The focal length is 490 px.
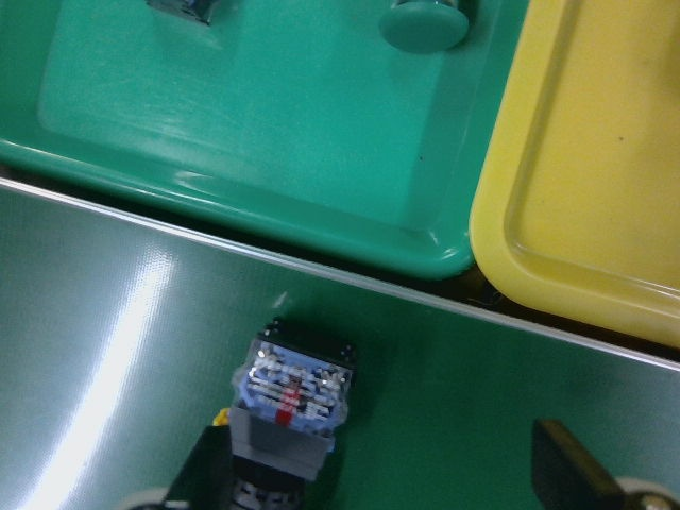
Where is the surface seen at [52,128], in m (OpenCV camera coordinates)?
(-0.147, -0.064, 0.249)

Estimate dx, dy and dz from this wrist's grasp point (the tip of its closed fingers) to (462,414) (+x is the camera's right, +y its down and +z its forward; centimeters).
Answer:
(3.2, 0.0, 1.8)

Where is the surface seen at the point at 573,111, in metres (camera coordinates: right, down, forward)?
(0.110, -0.068, 0.234)

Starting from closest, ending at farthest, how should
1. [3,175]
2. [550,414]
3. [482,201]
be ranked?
[550,414] < [482,201] < [3,175]

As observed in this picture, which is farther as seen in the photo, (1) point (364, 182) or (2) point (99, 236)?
(1) point (364, 182)

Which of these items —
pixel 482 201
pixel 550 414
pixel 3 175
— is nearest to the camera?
pixel 550 414

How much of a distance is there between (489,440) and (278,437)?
7.6 centimetres

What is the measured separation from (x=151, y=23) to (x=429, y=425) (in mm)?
226

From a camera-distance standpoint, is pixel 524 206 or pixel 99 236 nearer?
pixel 99 236

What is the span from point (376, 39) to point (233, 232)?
0.115 meters

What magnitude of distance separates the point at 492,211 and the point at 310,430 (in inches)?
4.68

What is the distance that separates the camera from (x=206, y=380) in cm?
18.3

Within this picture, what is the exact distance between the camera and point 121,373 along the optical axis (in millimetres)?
185

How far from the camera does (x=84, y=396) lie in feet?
0.612

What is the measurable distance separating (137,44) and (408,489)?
23.7cm

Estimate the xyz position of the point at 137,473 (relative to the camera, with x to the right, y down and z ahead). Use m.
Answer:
(-0.077, 0.083, 0.187)

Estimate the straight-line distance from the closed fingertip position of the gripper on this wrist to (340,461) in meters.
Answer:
0.031

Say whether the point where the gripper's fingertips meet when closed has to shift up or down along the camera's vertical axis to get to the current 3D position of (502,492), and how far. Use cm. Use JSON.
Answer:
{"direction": "down", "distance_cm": 2.8}

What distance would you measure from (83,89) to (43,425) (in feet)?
0.527

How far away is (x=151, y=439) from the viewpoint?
0.186 metres

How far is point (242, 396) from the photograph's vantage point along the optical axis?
0.159 meters

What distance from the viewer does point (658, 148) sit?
0.233 m

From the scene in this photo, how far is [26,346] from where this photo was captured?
0.187 m

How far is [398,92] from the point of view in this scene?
23.9 cm

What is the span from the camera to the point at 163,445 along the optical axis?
0.186 metres

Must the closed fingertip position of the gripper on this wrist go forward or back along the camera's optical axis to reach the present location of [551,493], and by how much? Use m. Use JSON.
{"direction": "back", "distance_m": 0.028}
